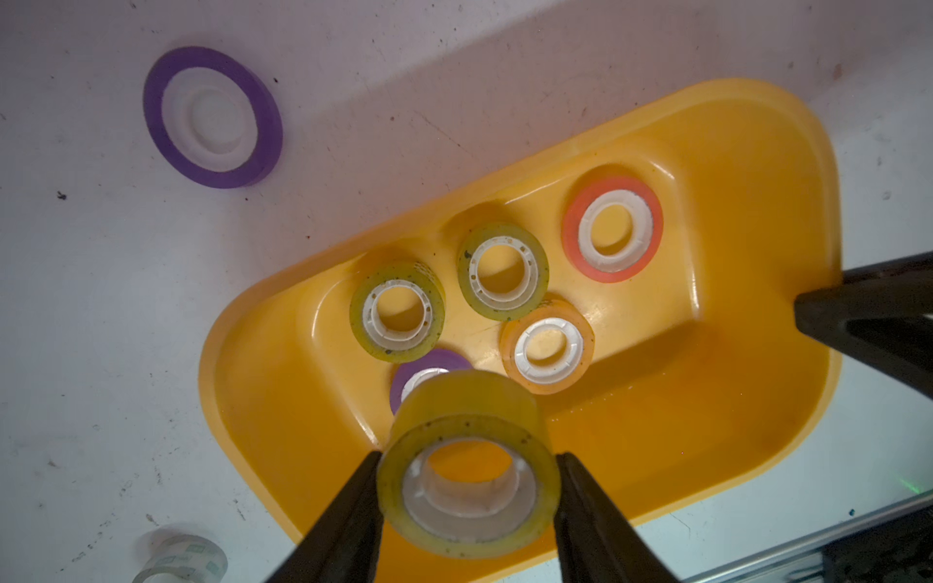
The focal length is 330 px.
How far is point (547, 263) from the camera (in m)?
0.168
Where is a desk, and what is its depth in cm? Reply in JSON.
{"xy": [101, 303], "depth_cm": 17.1}
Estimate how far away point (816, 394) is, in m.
0.143
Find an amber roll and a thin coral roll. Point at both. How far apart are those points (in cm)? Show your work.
Amber roll: at (555, 309), depth ≈ 17.9 cm
Thin coral roll: at (570, 232), depth ≈ 17.0 cm
Gap across the image ≈ 3.9 cm
Depth gap = 17.9 - 17.0 = 0.9 cm
Total distance = sqrt(gap across the image^2 + depth gap^2) = sqrt(3.9^2 + 0.9^2) = 4.0 cm
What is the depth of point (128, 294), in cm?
17.0
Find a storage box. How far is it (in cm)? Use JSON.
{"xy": [656, 403], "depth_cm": 18.9}
